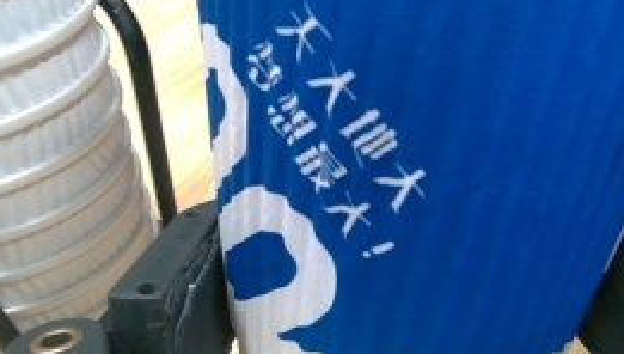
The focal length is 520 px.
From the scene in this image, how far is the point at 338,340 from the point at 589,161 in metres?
0.038

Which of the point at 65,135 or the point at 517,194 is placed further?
the point at 65,135

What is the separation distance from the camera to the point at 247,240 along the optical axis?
0.070 meters

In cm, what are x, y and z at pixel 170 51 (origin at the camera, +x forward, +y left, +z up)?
(39.2, 10.3, 9.2)

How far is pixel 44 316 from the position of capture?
153 mm

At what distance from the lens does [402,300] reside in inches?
2.45

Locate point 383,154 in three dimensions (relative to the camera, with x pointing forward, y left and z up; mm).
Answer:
(54, -8, 2)

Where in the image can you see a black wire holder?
(139, 84)

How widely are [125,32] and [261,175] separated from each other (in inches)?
4.21

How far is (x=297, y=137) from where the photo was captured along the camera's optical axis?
0.057 m

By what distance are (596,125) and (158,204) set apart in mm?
161

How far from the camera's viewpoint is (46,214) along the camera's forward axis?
0.446 feet

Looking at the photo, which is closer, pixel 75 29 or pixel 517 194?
pixel 517 194

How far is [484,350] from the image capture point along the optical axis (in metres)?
0.066

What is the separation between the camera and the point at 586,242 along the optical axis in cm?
6.2

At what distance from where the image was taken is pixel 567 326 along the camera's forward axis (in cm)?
7.1

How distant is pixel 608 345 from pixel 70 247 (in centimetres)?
13.3
